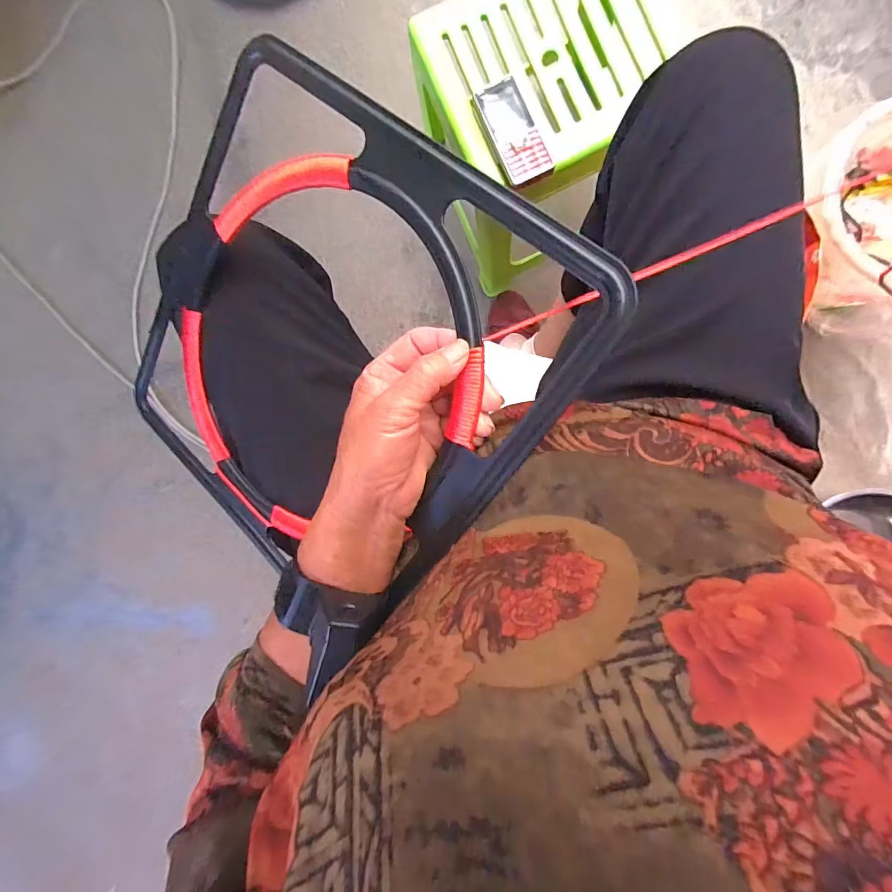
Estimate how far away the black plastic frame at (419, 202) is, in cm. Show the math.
Edges: (220, 108), (601, 361)
Physical size parallel to the image plane: about 33.8 cm
Size in pixels = sqrt((601 - 220)^2 + (361 - 108)^2) = 457 px
Focal length: about 430 px
Distance from the camera = focal length * physical size / size in pixels = 430 * 33.8 / 457 = 31.8 cm
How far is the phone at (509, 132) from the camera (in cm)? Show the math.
Edges: (491, 84), (533, 181)
Physical size parallel to the image plane: about 12.5 cm
Size in pixels = sqrt((533 - 491)^2 + (181 - 84)^2) = 106 px
Distance from the camera = focal length * physical size / size in pixels = 430 * 12.5 / 106 = 50.7 cm
